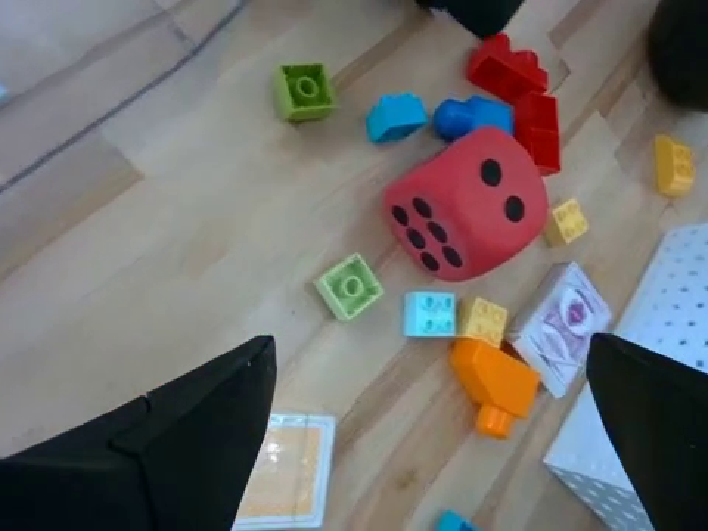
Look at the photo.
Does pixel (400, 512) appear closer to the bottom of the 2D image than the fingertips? Yes.
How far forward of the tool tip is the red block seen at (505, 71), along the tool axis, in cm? The approach-axis offset between the TCP and the red block seen at (505, 71) is 32.1 cm.
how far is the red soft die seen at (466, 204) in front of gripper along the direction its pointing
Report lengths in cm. Depth-wise, along the approach, the red soft die seen at (466, 204) lies in front of the fingers by 18.9 cm.
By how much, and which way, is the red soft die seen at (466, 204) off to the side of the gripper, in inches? The side offset from the fingertips to the red soft die seen at (466, 204) works out to 1.3 in to the right.
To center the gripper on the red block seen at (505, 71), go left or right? Horizontally, the red block seen at (505, 71) is offset from the gripper to the right.
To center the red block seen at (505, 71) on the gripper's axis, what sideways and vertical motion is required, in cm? To line the gripper up with the red block seen at (505, 71) in its own frame, it should move 7.9 cm to the right and 7.5 cm up.
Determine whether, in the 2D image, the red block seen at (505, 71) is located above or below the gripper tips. The red block seen at (505, 71) appears above the gripper tips in the 2D image.
